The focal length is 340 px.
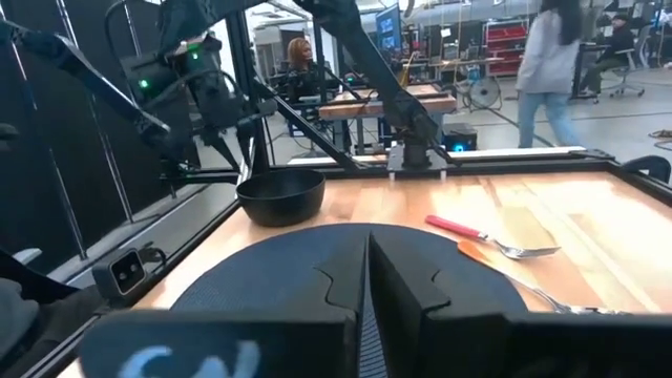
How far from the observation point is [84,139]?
1717 millimetres

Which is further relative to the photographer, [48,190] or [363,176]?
[48,190]

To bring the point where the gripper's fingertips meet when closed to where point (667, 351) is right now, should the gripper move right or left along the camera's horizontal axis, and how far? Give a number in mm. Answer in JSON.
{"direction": "right", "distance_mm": 23}

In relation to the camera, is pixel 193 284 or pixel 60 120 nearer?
pixel 193 284

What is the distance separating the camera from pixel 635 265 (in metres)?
0.36

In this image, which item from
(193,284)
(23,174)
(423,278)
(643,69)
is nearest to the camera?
(423,278)

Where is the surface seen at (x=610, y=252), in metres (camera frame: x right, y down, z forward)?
(0.316, 0.077, 0.385)

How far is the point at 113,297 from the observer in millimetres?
392

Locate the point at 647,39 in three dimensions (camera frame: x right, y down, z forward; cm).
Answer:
(317.8, -148.5, 342.2)

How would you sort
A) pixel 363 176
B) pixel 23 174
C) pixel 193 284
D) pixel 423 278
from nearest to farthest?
pixel 423 278, pixel 193 284, pixel 363 176, pixel 23 174

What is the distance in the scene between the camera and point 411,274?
2.79 inches

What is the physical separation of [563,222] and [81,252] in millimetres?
1990

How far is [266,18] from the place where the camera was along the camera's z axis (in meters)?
3.40

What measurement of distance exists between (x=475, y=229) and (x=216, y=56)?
46.4 cm

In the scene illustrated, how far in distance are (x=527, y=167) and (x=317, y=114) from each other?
4.127ft

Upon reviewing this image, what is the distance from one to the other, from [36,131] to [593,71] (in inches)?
185.59

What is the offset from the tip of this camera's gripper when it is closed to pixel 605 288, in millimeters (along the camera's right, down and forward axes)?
(259, 84, 225)

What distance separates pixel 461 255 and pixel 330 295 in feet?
1.26

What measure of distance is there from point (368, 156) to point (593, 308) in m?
0.56

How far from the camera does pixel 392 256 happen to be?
0.08 meters

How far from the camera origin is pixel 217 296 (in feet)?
1.25

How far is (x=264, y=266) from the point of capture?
1.438 feet

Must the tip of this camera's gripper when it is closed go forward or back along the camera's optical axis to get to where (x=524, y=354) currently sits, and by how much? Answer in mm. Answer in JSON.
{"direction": "back", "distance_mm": 74}

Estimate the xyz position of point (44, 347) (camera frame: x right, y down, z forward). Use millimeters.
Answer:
(-300, 167, 346)

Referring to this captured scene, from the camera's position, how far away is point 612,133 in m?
2.56

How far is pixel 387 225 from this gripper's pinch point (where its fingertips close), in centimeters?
40.1

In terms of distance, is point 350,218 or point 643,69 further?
point 643,69
